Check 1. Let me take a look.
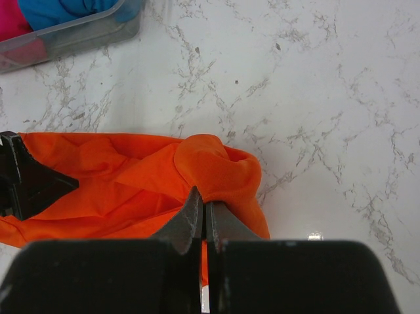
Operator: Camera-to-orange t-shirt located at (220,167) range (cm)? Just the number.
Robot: 13.9
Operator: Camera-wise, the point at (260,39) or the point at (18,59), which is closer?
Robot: point at (260,39)
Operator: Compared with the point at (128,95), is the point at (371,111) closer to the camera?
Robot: yes
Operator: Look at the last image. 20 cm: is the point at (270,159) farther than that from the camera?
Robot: yes
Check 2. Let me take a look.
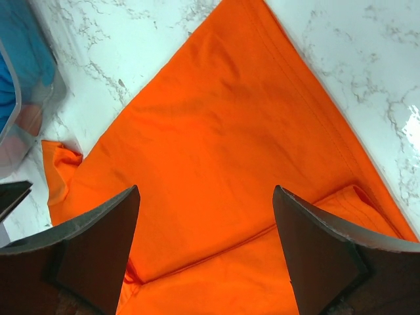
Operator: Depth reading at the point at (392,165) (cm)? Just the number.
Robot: 19.8
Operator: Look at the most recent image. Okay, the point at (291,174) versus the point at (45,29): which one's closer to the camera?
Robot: point at (291,174)
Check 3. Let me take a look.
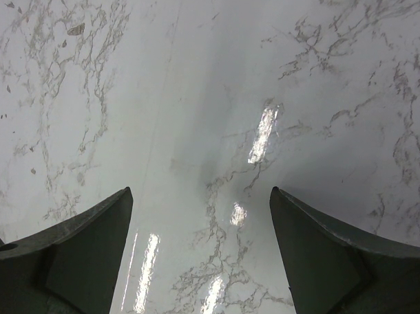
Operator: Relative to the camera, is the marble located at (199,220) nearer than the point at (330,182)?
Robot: no
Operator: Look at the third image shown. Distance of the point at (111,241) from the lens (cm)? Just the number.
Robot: 11.5
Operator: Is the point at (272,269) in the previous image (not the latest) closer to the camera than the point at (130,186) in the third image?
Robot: no
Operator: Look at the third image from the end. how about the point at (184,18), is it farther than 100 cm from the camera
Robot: no
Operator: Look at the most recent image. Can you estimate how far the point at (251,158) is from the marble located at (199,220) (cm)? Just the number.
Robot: 5.9
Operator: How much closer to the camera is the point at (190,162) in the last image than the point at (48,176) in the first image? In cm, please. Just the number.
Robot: 13.1
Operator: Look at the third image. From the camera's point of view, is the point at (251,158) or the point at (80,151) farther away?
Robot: point at (80,151)
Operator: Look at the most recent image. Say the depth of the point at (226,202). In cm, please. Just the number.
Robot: 17.1
